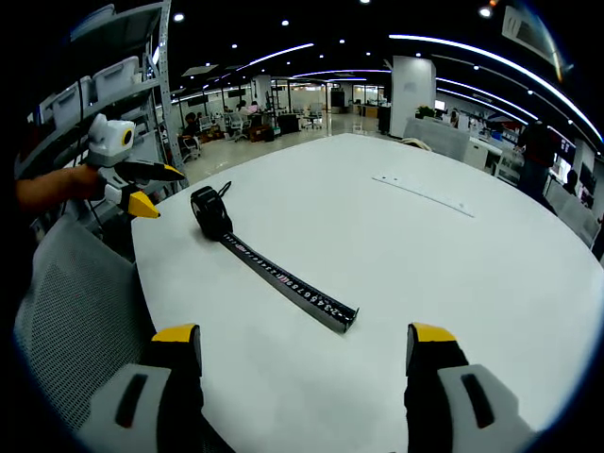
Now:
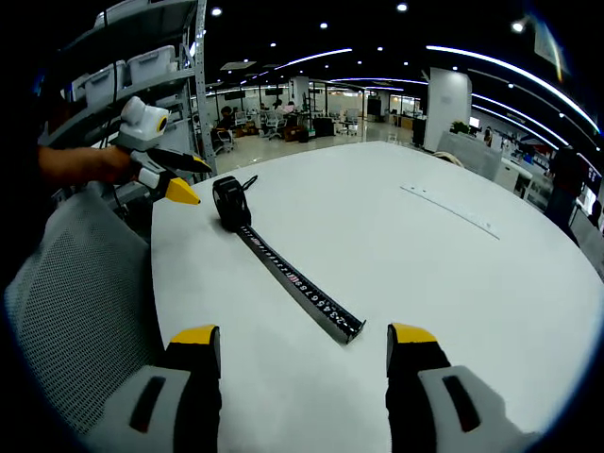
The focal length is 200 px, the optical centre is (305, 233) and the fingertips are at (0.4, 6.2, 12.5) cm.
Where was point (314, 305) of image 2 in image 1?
[308, 301]
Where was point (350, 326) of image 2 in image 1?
[345, 316]
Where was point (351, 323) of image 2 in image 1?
[346, 313]
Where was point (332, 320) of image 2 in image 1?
[327, 312]
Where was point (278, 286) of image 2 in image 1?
[269, 287]
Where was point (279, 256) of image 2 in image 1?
[266, 259]
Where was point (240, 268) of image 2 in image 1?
[227, 275]
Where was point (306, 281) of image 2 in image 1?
[296, 280]
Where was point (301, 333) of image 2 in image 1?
[294, 329]
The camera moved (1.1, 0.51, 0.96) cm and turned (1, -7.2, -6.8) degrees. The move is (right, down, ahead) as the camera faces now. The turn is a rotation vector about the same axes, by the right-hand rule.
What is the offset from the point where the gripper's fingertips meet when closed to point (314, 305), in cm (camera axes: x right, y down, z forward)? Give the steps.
Match in image 1: (308, 301)
Lens distortion: too large to triangulate
Depth by eye ≈ 20.5 cm
Right of the camera ≈ 1.0 cm
Down from the camera ≈ 7.7 cm
Offset = (right, down, depth) - fingertips = (1.0, 7.7, 20.5) - (0.4, 6.2, 12.5) = (0.6, 1.5, 8.0) cm
Between the fingers? no
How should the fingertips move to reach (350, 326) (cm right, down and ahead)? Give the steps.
Match in image 1: (345, 316)
Lens distortion: too large to triangulate
Depth by eye ≈ 17.9 cm
Right of the camera ≈ 4.5 cm
Down from the camera ≈ 9.2 cm
Offset = (right, down, depth) - fingertips = (4.5, 9.2, 17.9) - (0.4, 6.2, 12.5) = (4.1, 3.0, 5.4) cm
Between the fingers? no
